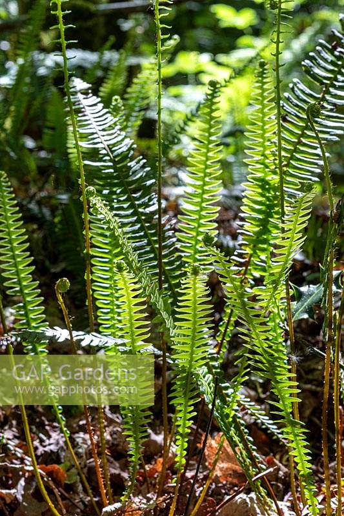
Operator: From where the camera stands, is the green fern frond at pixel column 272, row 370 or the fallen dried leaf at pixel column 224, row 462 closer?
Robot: the green fern frond
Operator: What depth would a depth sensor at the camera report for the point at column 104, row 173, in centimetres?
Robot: 99.2 centimetres
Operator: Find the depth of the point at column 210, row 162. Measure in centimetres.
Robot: 95.5 centimetres
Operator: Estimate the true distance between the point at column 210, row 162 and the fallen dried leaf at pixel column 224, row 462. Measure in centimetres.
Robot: 37.6 centimetres
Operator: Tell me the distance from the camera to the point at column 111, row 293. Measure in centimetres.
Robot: 90.1 centimetres
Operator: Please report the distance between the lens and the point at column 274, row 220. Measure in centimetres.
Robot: 91.9 centimetres
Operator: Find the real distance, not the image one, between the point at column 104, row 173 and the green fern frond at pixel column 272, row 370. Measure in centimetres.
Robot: 33.9 centimetres
